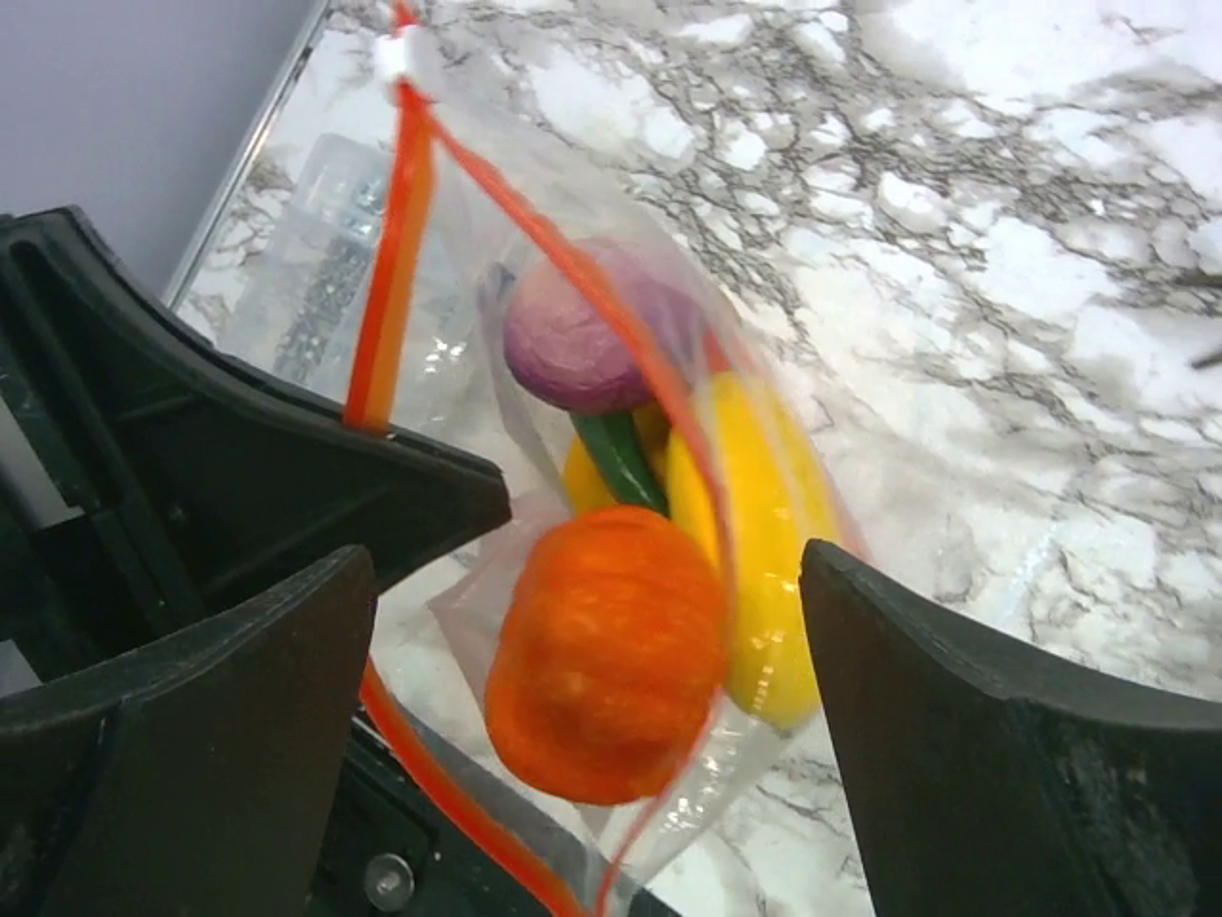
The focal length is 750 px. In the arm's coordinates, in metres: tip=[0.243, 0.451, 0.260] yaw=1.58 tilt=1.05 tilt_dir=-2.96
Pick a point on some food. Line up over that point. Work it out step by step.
Food: pixel (774, 520)
Going straight down, the gripper lands at: (646, 565)
Offset right in the picture ~ 0.031 m
Offset up in the picture ~ 0.014 m
Picture right, in the arm's axes = (cos(yaw), sin(yaw)) = (cos(1.58), sin(1.58)) = (-0.009, 1.000)
Picture up, in the arm's axes = (-sin(yaw), cos(yaw)) = (-1.000, -0.009)
Move = offset right * picture right + offset up * picture up = 0.031 * (-0.009, 1.000) + 0.014 * (-1.000, -0.009) = (-0.014, 0.031) m
Goal = tip + move = (0.243, 0.451) + (-0.014, 0.031) = (0.229, 0.482) m
Length of the move = sqrt((-0.014)**2 + 0.031**2) = 0.034 m
Already lined up (within 0.02 m)? 0.034 >= 0.02, so no
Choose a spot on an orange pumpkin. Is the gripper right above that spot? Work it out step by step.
Orange pumpkin: pixel (608, 667)
Going straight down, the gripper lands at: (646, 565)
Offset right in the picture ~ -0.007 m
Offset up in the picture ~ -0.025 m
Picture right, in the arm's axes = (cos(yaw), sin(yaw)) = (cos(1.58), sin(1.58)) = (-0.009, 1.000)
Picture up, in the arm's axes = (-sin(yaw), cos(yaw)) = (-1.000, -0.009)
Move = offset right * picture right + offset up * picture up = -0.007 * (-0.009, 1.000) + (-0.025) * (-1.000, -0.009) = (0.025, -0.007) m
Goal = tip + move = (0.243, 0.451) + (0.025, -0.007) = (0.268, 0.444) m
Length of the move = sqrt(0.025**2 + (-0.007)**2) = 0.026 m
Lined up (within 0.02 m)? 0.026 >= 0.02, so no
